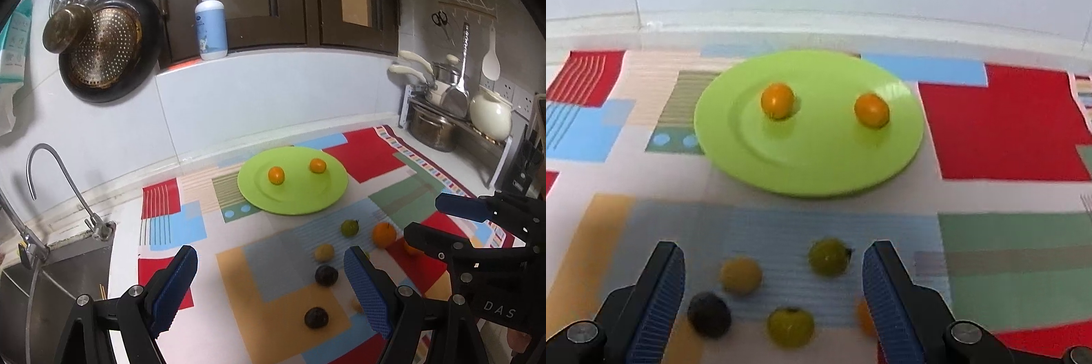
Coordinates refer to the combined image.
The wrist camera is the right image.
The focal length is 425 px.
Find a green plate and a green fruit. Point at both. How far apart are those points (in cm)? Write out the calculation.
Green plate: at (727, 146), depth ≈ 37.5 cm
Green fruit: at (790, 327), depth ≈ 23.7 cm
Difference across the image ≈ 11.8 cm
Depth difference = 37.5 - 23.7 = 13.8 cm
Straight-line distance = √(difference across the image² + depth difference²) = √(11.8² + 13.8²) = 18.2 cm
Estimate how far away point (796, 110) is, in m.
0.426
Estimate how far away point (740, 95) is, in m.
0.437
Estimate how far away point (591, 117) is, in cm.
43.6
